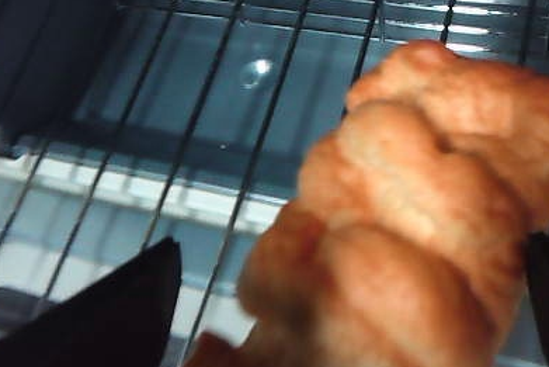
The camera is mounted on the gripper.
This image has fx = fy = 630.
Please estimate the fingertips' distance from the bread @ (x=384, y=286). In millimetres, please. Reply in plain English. The bread @ (x=384, y=286) lies roughly 12 mm from the fingertips.
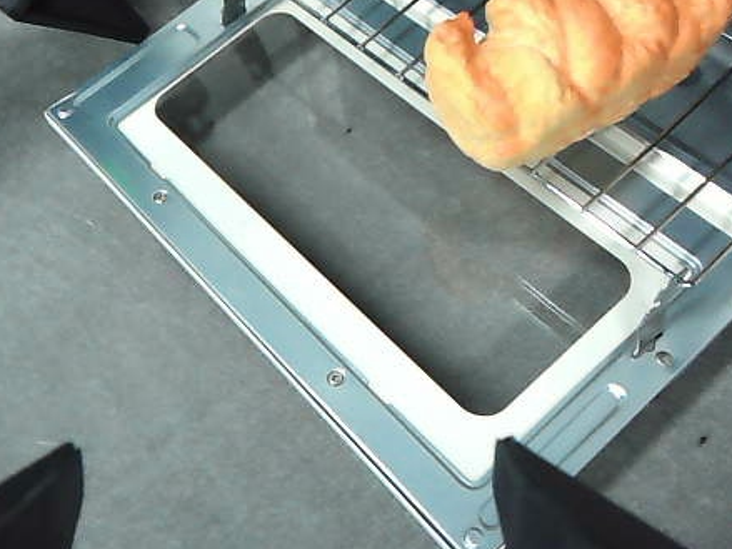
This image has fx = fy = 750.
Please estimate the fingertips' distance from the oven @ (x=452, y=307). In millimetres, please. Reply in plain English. The oven @ (x=452, y=307) lies roughly 236 mm from the fingertips.
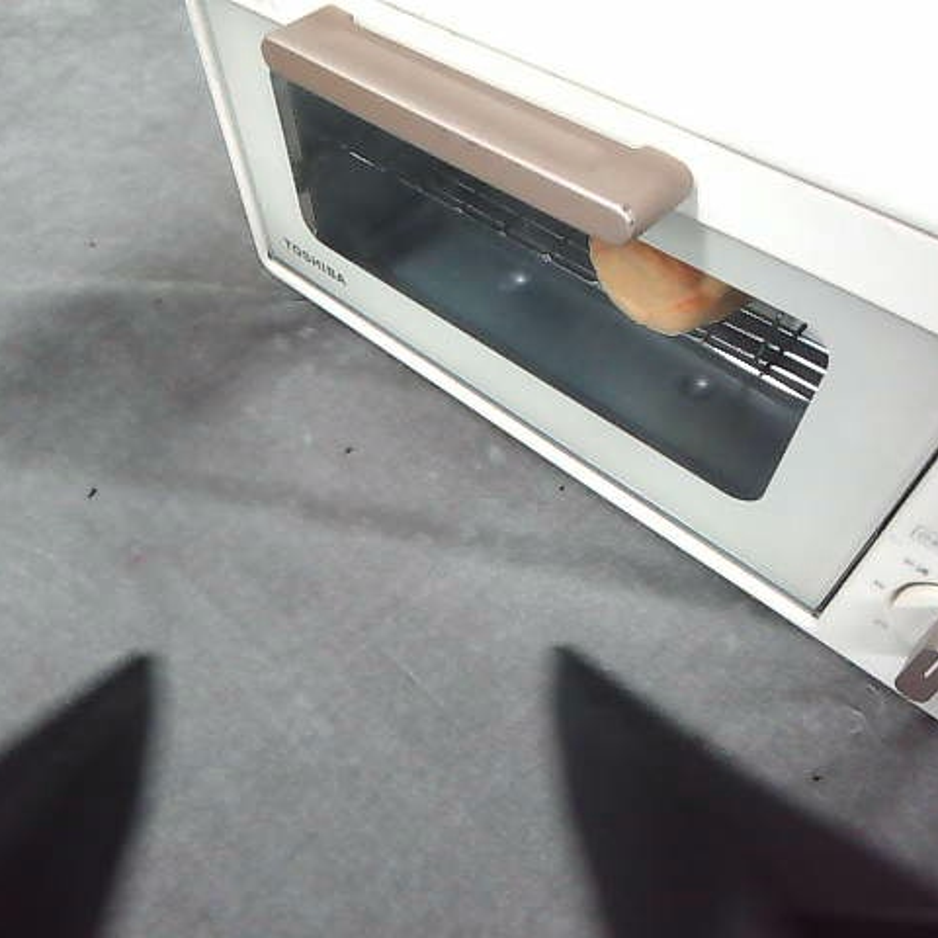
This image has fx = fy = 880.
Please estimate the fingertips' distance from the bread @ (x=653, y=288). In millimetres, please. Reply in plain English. The bread @ (x=653, y=288) lies roughly 227 mm from the fingertips.
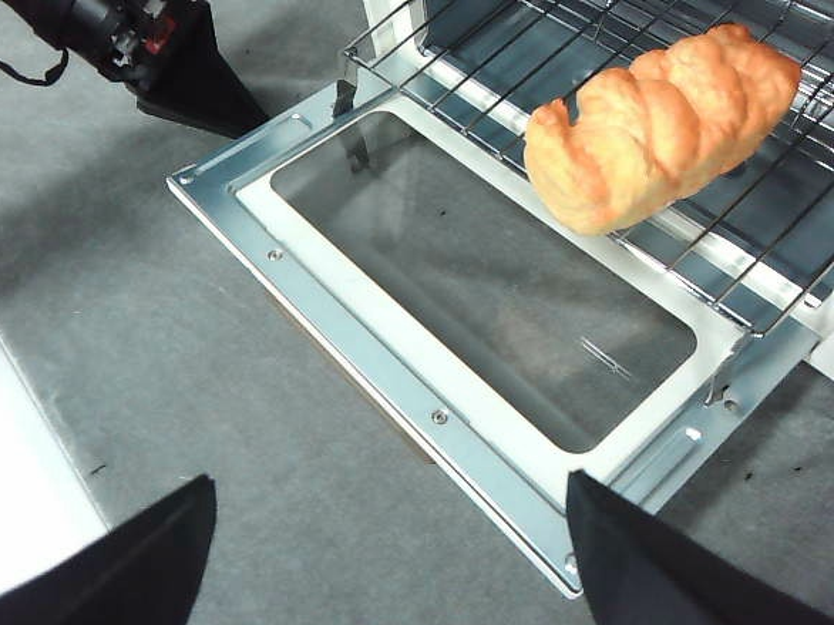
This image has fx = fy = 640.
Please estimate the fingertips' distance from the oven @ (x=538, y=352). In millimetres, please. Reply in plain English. The oven @ (x=538, y=352) lies roughly 237 mm from the fingertips.
